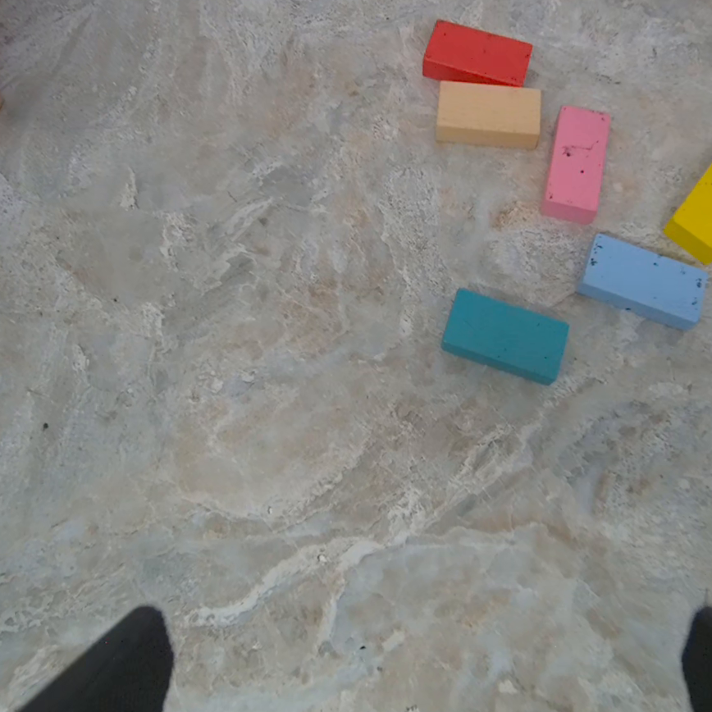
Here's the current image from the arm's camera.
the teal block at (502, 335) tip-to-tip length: 6cm
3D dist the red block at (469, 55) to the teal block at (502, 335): 16cm
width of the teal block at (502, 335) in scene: 3cm
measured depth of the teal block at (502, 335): 28cm
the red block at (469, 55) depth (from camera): 33cm
